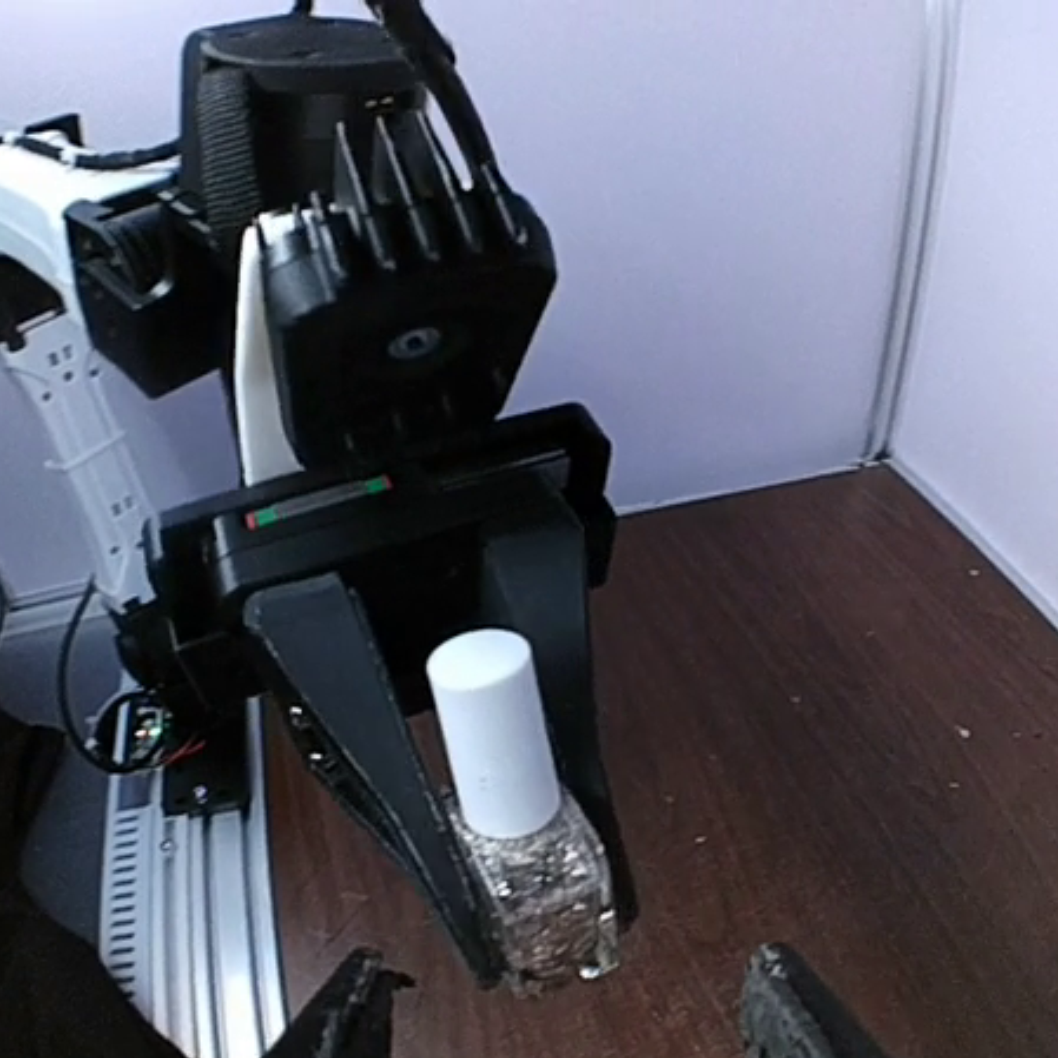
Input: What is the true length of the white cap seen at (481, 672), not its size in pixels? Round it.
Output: 3 centimeters
